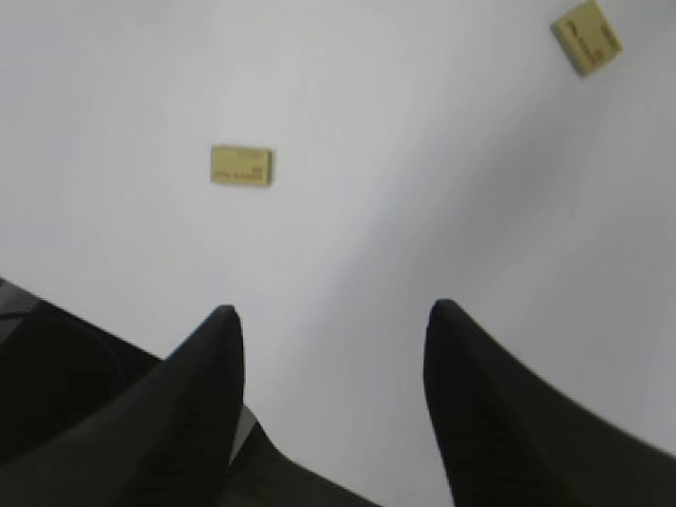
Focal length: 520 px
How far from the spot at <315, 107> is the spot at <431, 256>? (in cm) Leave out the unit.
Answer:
11.0
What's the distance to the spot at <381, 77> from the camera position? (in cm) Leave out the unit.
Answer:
28.3
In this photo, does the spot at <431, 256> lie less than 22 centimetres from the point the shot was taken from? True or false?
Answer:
False
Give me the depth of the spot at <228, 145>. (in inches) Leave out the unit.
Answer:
11.7
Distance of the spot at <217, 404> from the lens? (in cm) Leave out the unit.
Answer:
9.9
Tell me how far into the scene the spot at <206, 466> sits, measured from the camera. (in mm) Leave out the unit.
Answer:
92
